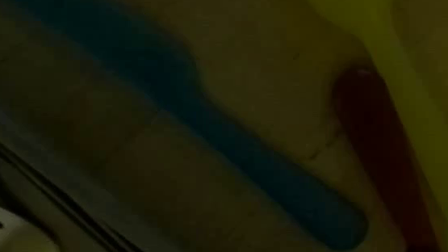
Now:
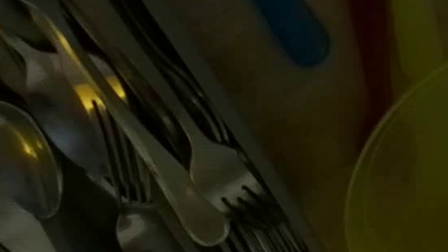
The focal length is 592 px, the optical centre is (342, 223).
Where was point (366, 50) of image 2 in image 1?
[406, 215]
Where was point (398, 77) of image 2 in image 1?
[447, 230]
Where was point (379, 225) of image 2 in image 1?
out of view
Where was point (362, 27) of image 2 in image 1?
[398, 194]
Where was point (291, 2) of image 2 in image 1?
[316, 192]
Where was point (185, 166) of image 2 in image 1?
out of view
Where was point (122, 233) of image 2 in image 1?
out of view
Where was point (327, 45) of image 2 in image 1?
[363, 223]
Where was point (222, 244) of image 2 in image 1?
out of view
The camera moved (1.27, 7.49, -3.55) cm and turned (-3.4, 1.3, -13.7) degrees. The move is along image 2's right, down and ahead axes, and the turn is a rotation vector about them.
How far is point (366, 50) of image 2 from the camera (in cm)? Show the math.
Same point in image 1: (406, 215)
Lens distortion: small
Corrected for the turn = (406, 215) rotated by (3.4, -1.3, 13.7) degrees = (397, 194)
Disparity in y = 194 − 50 = 144 px
Pixels from centre = 194 − 223 = -29 px
Depth = (focal length × move down − pixels from centre × move ahead) / disparity = (592 × 7.49 − (-29) × (-3.55)) / 144 = (4434.08 − 102.95) / 144 = 4331.13 / 144 = 30.1 cm
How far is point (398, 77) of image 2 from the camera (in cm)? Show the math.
Same point in image 1: (447, 230)
Lens distortion: small
Corrected for the turn = (447, 230) rotated by (3.4, -1.3, 13.7) degrees = (433, 218)
Disparity in y = 218 − 77 = 141 px
Pixels from centre = 218 − 223 = -5 px
Depth = (focal length × move down − pixels from centre × move ahead) / disparity = (592 × 7.49 − (-5) × (-3.55)) / 141 = (4434.08 − 17.75) / 141 = 4416.33 / 141 = 31.3 cm
